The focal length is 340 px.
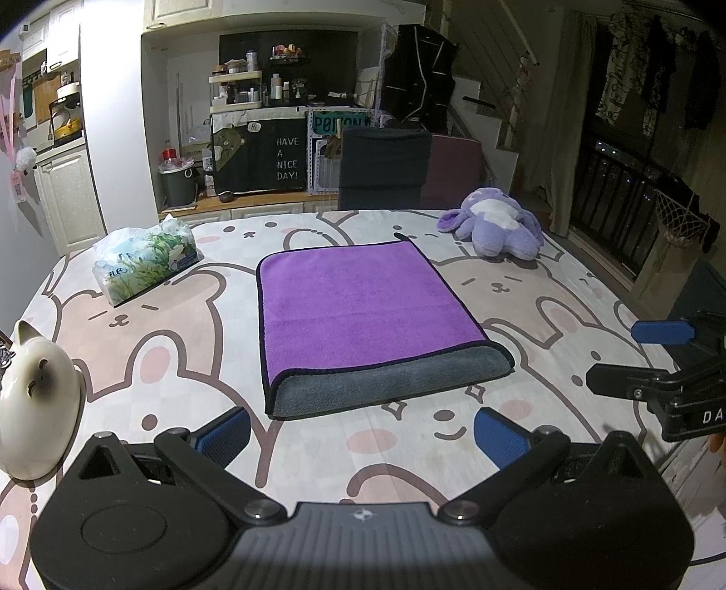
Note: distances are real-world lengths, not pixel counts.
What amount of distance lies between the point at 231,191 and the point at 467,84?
1728mm

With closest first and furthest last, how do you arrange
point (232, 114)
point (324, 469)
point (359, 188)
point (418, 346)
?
point (324, 469) < point (418, 346) < point (359, 188) < point (232, 114)

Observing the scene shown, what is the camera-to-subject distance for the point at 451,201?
2060mm

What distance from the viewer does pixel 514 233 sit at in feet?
1.930

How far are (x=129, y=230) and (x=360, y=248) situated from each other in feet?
1.347

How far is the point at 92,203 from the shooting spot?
1612 mm

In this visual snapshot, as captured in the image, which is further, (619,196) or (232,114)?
(619,196)

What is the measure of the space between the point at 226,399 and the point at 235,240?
0.368 meters

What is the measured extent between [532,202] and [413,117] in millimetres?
1499

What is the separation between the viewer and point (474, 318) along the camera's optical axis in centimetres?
47.5

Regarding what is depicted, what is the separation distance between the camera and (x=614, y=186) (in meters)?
2.085

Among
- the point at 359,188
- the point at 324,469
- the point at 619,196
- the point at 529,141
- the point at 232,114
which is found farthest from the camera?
the point at 529,141

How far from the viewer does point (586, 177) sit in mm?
2329

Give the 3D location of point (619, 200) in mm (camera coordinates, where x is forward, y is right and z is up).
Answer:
(2076, 2163, 1101)

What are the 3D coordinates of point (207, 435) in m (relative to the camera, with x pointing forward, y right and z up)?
(0.103, -0.053, -0.035)

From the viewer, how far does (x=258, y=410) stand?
339 mm

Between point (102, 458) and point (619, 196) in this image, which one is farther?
point (619, 196)

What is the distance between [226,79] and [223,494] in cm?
223.5

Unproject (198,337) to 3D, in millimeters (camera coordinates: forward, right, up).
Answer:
(406, -212, -7)

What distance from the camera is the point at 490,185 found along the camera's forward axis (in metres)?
2.314

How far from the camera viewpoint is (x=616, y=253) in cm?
222.8

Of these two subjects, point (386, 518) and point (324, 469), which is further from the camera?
point (324, 469)

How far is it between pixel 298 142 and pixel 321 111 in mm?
253
